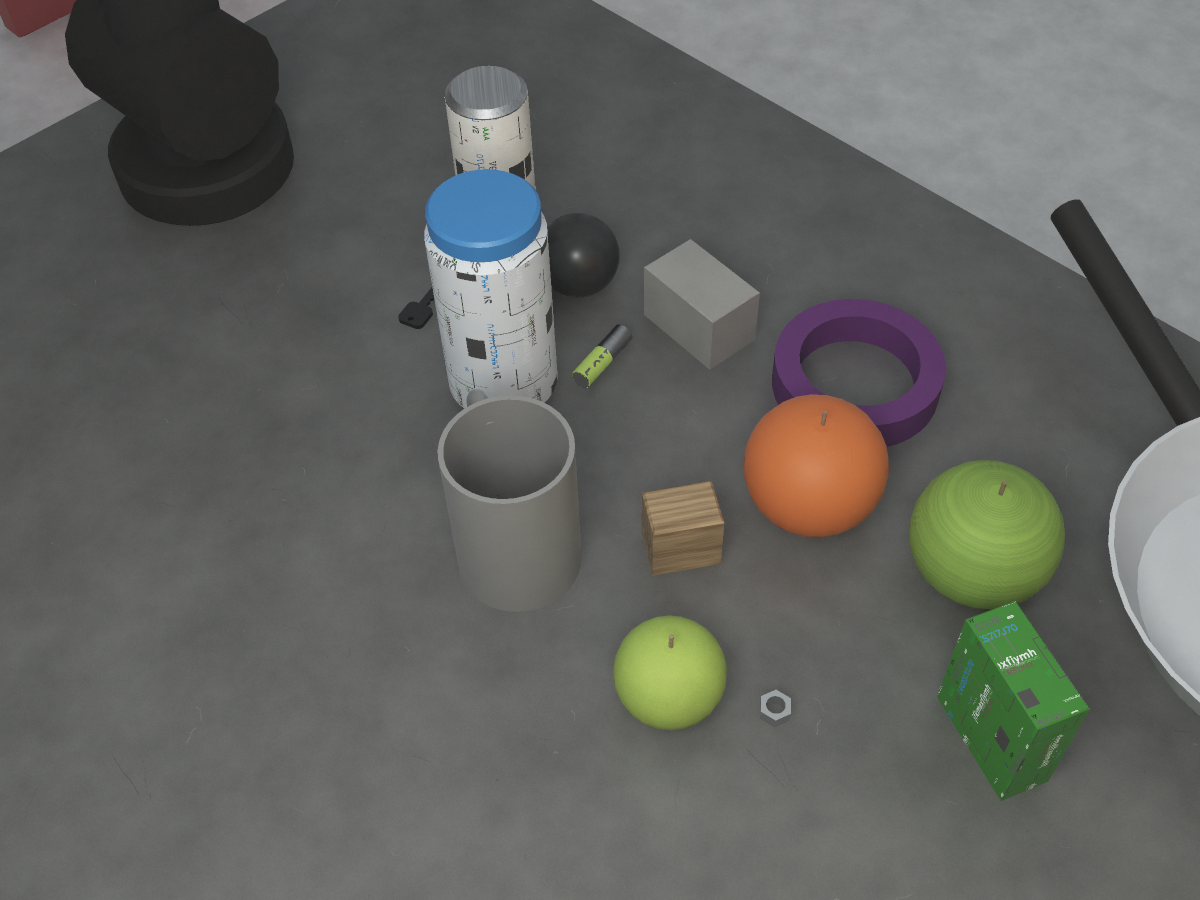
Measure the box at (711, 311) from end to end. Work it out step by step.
Actual size ~ 8.3 cm
Endpoints: (652, 262), (749, 343)
Apparent size = sqrt((749 - 652)**2 + (343 - 262)**2) = 126 px
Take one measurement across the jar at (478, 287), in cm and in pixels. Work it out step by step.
Actual size ~ 6.8 cm
Endpoints: (433, 291), (550, 283)
Apparent size = sqrt((550 - 433)**2 + (291 - 283)**2) = 117 px
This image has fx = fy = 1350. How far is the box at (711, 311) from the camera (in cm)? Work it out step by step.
Depth = focal length * actual size / apparent size = 1350 * 8.3 / 126 = 88.9 cm
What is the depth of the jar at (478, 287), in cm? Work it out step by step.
Depth = focal length * actual size / apparent size = 1350 * 6.8 / 117 = 78.5 cm
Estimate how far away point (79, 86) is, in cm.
206.9
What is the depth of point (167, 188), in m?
0.95
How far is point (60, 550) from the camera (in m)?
0.81
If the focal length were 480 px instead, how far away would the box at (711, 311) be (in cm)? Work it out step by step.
Depth = focal length * actual size / apparent size = 480 * 8.3 / 126 = 31.6 cm
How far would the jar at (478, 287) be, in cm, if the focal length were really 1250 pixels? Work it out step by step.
Depth = focal length * actual size / apparent size = 1250 * 6.8 / 117 = 72.6 cm
